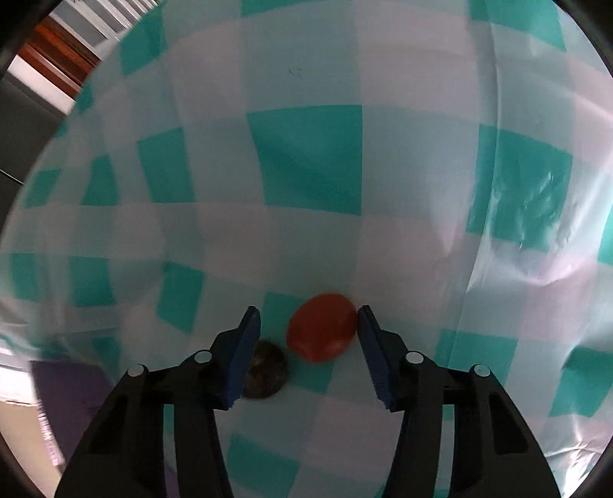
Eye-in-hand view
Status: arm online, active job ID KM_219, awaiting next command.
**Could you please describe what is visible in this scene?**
A black two-fingered gripper reaches over a surface covered with a teal and pale checkered cloth. Two small round items lie near its fingertips, one red and one dark brown. The cloth looks slightly wrinkled and shiny in places.

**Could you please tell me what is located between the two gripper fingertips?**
It is a small, round red object that looks like a tomato.

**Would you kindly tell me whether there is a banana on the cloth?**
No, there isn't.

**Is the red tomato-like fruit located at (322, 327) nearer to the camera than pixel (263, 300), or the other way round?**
the red tomato-like fruit located at (322, 327)

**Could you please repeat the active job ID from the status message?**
KM_219

